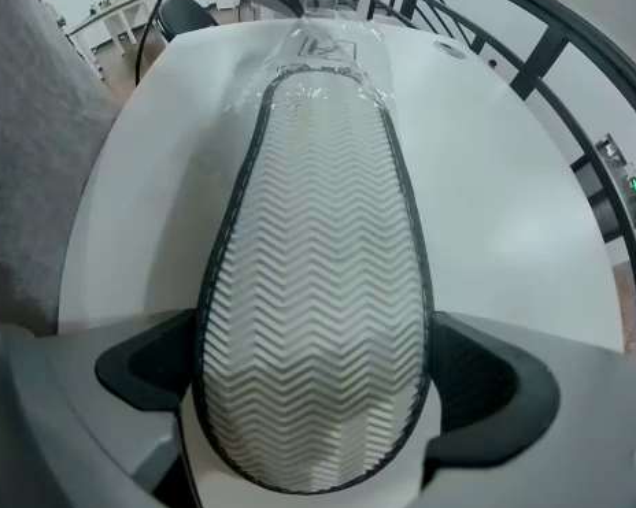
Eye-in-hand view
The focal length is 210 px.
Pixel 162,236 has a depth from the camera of 12.1 centimeters.
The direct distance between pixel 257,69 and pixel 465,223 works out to 26.6 centimeters.
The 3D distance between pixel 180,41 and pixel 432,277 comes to 48.9 centimeters.
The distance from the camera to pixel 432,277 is 12.6 centimeters.
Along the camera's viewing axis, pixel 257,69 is 17.3 centimeters out.
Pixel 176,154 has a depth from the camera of 13.8 centimeters.
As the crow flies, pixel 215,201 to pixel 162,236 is 4.5 centimeters.
